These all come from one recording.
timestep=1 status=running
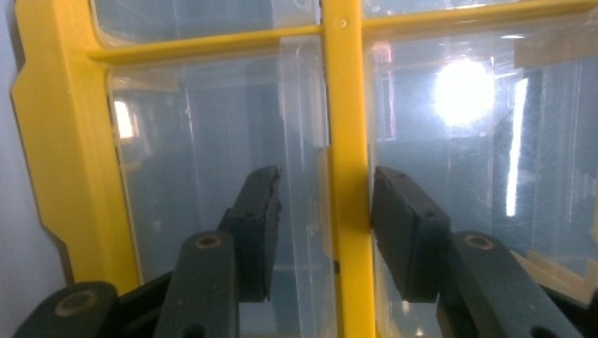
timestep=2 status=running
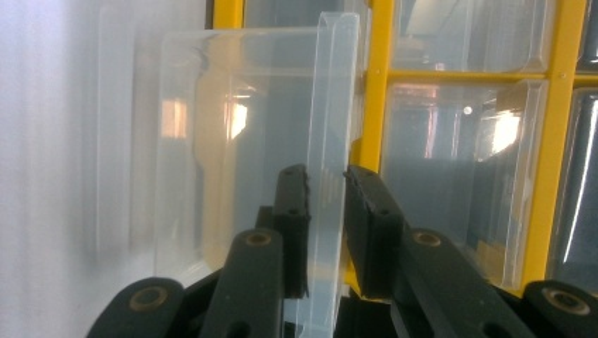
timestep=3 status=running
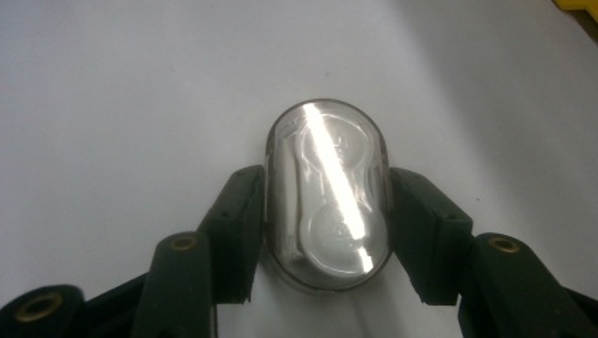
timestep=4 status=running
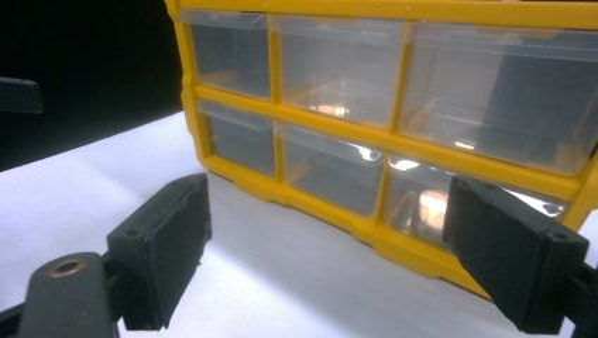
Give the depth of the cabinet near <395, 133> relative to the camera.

0.243 m.

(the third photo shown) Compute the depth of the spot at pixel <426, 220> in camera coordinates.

0.071 m.

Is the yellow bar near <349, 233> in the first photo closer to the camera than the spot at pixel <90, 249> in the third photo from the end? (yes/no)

Yes.

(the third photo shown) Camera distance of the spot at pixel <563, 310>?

0.047 m.

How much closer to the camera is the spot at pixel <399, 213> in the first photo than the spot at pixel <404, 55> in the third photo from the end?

0.114 m.

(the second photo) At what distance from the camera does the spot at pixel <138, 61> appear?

0.148 m.

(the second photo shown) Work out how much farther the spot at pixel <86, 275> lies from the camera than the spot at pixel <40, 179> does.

0.022 m.

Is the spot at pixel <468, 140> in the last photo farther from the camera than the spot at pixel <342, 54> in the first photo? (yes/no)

Yes.

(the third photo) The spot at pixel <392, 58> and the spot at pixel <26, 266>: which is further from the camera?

The spot at pixel <392, 58>.

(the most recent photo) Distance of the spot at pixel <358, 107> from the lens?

0.256 m.

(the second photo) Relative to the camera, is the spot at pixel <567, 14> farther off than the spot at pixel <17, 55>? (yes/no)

Yes.

